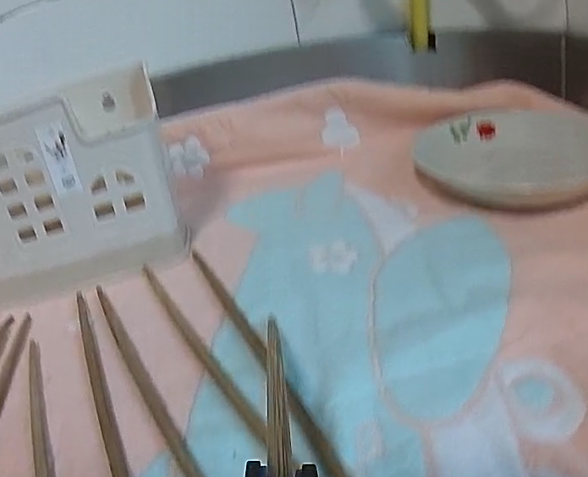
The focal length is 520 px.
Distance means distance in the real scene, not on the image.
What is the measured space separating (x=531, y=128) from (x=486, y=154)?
5.9 centimetres

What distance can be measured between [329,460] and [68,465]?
4.91 inches

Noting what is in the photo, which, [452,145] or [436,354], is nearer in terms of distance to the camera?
[436,354]

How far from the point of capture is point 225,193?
1.554 ft

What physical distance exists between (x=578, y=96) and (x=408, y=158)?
24.7cm

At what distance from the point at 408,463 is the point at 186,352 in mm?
140

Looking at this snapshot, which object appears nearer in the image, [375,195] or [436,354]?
[436,354]

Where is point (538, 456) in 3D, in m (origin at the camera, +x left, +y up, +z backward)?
(-0.101, -0.084, -0.182)

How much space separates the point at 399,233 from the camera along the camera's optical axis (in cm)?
36.7

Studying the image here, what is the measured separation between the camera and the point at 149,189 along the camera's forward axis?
1.149ft

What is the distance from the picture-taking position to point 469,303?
277 mm

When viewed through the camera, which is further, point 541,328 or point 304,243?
point 304,243

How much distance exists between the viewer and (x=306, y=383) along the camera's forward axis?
242 mm

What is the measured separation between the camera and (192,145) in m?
0.49

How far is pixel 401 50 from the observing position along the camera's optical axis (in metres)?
0.49

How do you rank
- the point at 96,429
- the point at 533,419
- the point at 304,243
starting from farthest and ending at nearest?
the point at 304,243
the point at 96,429
the point at 533,419

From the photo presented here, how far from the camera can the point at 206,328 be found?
296 millimetres

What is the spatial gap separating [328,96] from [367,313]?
27.3 centimetres

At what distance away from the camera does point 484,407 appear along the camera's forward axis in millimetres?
212

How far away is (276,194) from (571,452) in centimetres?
33.1

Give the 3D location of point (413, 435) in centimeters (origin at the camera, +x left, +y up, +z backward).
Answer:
(-5.1, -8.2, -20.5)

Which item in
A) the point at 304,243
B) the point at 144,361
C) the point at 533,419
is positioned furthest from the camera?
the point at 304,243

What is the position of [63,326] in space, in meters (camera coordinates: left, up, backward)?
(0.155, -0.054, -0.322)
